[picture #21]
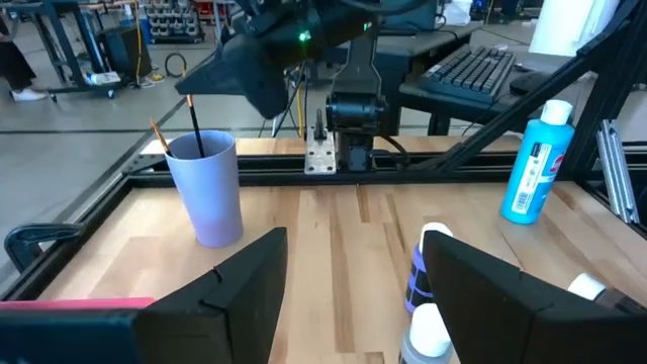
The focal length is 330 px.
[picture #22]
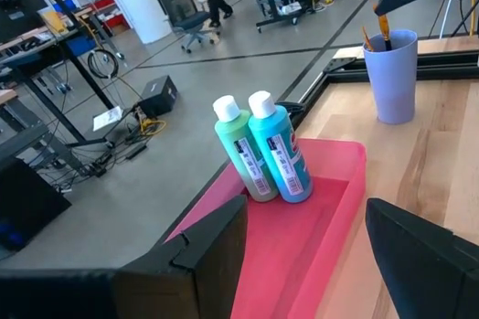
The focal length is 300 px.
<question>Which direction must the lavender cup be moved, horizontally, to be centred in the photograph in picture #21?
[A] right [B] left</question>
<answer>A</answer>
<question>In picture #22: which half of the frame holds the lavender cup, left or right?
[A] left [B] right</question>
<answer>B</answer>
